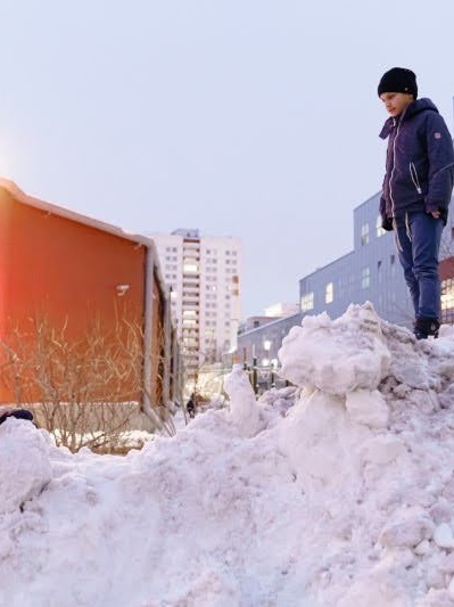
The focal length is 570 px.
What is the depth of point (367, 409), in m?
2.754
